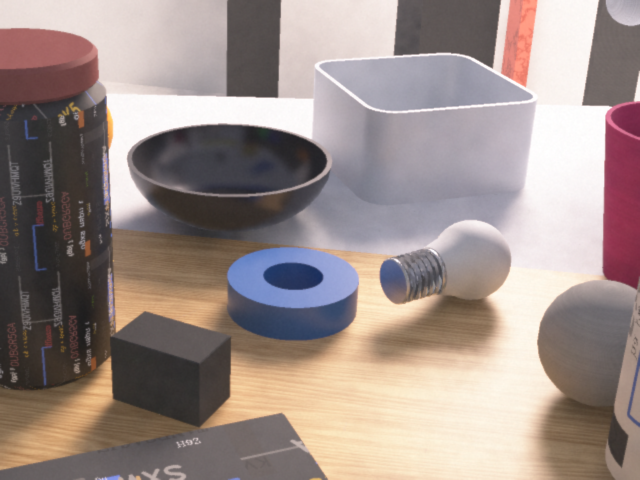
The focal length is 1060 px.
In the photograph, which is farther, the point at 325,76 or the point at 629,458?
the point at 325,76

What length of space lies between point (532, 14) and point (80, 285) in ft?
10.000

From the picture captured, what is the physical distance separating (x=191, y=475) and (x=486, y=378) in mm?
165

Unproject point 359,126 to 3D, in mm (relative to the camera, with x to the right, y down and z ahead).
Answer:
(26, -75, 699)

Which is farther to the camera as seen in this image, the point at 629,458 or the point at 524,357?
the point at 524,357

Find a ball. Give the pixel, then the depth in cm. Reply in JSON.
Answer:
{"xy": [587, 340], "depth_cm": 46.6}

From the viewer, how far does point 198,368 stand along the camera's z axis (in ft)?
1.487

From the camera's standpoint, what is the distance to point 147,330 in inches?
18.70

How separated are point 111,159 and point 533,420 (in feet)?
1.287

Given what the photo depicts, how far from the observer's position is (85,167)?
0.452m

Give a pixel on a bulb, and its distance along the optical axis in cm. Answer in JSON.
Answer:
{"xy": [450, 265], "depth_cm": 55.7}

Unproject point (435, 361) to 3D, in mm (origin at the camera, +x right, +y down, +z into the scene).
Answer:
(57, 60, 526)

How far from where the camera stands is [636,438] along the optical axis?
1.381 ft

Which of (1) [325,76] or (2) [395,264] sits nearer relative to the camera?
(2) [395,264]

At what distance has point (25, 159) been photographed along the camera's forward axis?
0.433m

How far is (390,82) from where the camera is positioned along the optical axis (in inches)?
31.69

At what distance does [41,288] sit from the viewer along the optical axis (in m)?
0.460

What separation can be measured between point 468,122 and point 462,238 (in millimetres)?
156

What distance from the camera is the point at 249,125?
28.19 inches
